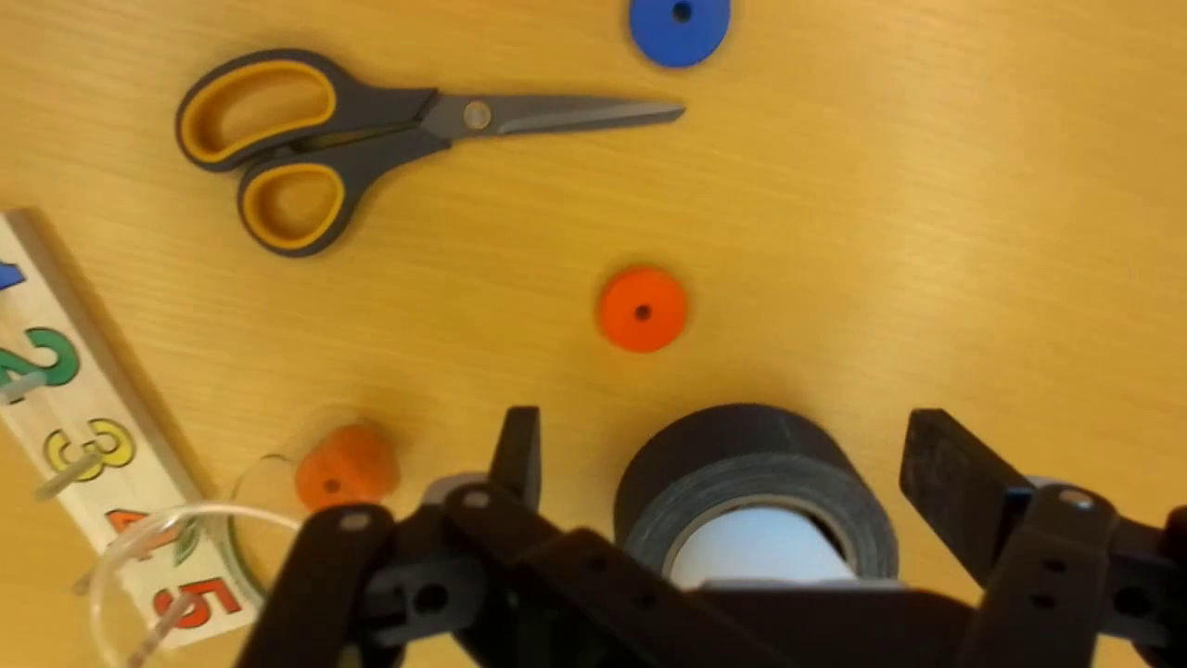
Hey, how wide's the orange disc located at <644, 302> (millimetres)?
Approximately 37 millimetres.
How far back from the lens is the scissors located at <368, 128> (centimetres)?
Approximately 26.8 centimetres.
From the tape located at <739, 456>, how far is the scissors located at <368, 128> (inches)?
Approximately 7.7 inches.
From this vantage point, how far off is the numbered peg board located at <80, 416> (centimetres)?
Approximately 30.1 centimetres.
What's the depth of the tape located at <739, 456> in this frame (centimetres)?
Approximately 27.3 centimetres.
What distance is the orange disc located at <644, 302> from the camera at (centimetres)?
Approximately 29.0 centimetres.
